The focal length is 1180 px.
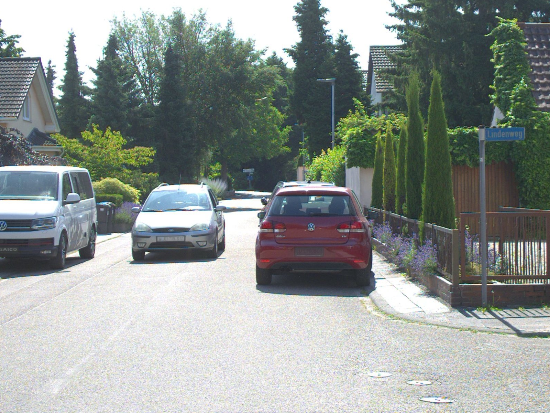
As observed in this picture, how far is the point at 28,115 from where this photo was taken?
43.8 metres

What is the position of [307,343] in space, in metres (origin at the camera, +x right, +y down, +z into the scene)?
(0.32, 1.31, 11.36)

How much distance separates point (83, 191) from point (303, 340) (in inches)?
487

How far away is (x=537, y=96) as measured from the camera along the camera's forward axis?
29.0 metres

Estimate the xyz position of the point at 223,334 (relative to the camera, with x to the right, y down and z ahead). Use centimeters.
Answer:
(-53, 130, 1210)

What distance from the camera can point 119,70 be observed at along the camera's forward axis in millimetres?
59481

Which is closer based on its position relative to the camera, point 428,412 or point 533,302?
point 428,412

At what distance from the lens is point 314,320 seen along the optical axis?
13.4 m

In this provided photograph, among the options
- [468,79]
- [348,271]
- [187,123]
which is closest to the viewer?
[348,271]

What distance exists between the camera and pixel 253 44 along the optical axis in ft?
222

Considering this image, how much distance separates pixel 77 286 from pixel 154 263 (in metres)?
4.34

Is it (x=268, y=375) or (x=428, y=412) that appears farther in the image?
(x=268, y=375)

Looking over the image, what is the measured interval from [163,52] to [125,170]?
59.9ft

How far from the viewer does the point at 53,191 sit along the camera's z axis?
23.2 metres

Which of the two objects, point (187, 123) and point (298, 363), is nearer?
point (298, 363)

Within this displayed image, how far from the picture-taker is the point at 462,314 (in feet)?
45.4

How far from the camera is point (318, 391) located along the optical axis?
8827 mm

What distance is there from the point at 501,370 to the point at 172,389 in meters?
2.77

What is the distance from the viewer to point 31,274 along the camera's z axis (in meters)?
20.8

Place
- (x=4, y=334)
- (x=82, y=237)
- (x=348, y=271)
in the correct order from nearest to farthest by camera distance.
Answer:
(x=4, y=334) < (x=348, y=271) < (x=82, y=237)

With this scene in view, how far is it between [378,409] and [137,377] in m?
2.28

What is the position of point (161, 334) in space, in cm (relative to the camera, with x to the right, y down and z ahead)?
(-118, 131, 1222)

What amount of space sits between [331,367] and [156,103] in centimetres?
5260
